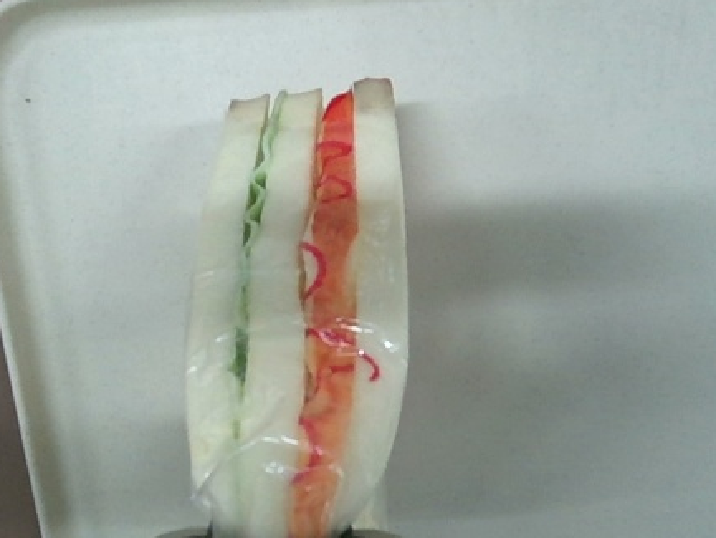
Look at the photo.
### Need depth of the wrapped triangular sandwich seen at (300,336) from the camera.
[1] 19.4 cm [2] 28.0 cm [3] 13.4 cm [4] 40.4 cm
[3]

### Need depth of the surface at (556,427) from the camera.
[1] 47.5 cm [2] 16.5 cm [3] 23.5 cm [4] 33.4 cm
[3]

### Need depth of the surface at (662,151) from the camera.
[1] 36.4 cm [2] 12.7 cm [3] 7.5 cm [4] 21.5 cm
[4]

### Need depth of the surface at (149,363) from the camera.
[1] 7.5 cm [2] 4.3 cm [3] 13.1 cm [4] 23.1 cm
[4]

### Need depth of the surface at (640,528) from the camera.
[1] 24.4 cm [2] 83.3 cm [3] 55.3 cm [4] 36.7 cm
[1]

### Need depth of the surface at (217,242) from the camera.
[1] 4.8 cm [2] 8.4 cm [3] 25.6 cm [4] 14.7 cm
[4]

